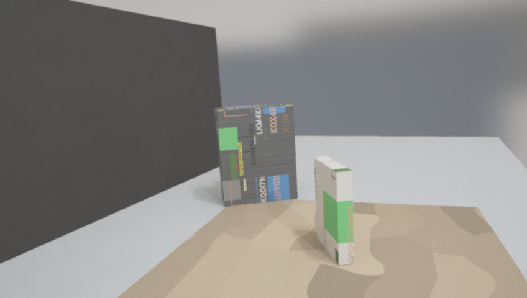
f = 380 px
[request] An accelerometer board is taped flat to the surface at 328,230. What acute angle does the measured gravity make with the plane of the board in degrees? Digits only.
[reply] 0
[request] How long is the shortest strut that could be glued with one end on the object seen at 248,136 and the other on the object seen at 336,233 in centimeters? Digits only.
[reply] 13
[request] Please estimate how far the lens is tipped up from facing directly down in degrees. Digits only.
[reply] 80
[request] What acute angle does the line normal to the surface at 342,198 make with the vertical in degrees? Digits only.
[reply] 90
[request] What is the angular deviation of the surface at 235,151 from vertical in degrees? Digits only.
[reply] 0
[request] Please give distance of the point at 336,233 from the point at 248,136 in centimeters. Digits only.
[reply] 20
